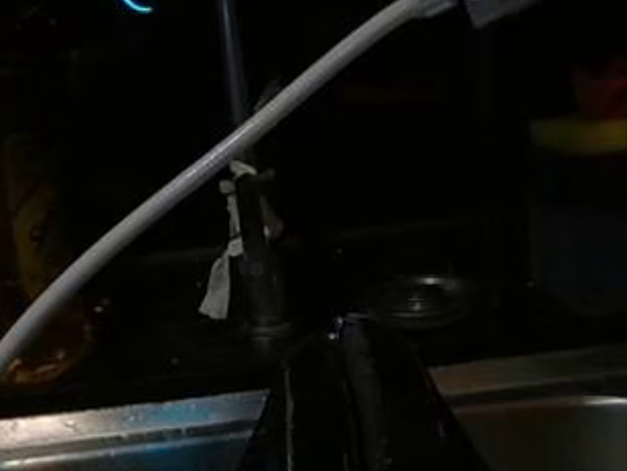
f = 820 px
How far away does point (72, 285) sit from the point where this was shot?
0.397 m
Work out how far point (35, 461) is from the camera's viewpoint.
0.479 m
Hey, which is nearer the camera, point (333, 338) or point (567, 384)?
Point (333, 338)
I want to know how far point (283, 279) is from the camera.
0.503 m
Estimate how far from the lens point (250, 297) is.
0.510 m
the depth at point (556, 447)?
0.478 m
